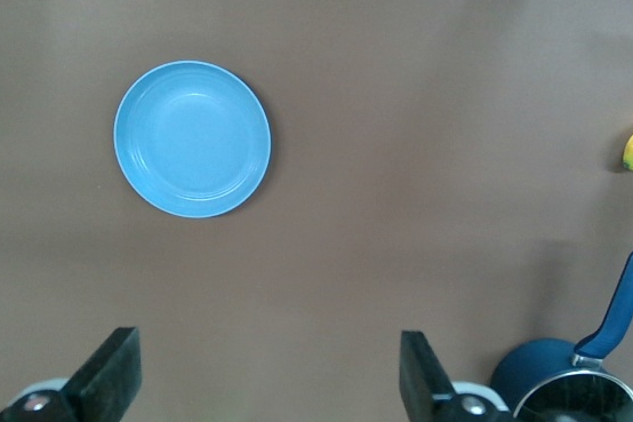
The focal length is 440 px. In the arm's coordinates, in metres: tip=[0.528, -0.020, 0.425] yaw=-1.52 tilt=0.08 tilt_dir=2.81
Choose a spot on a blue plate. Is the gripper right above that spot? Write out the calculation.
Blue plate: pixel (193, 138)
Going straight down, the gripper lands at: (301, 163)
Gap right in the picture ~ -0.140 m
Gap up in the picture ~ 0.035 m
Picture right, in the arm's axes = (cos(yaw), sin(yaw)) = (cos(-1.52), sin(-1.52)) = (0.051, -0.999)
Picture up, in the arm's axes = (-sin(yaw), cos(yaw)) = (0.999, 0.051)
Move = gap right * picture right + gap up * picture up = -0.140 * (0.051, -0.999) + 0.035 * (0.999, 0.051) = (0.028, 0.142) m
New position = tip + move = (0.528, -0.020) + (0.028, 0.142) = (0.556, 0.122) m
Length of the move = sqrt(0.028**2 + 0.142**2) = 0.145 m
Lined up (within 0.02 m)? 0.145 >= 0.02, so no
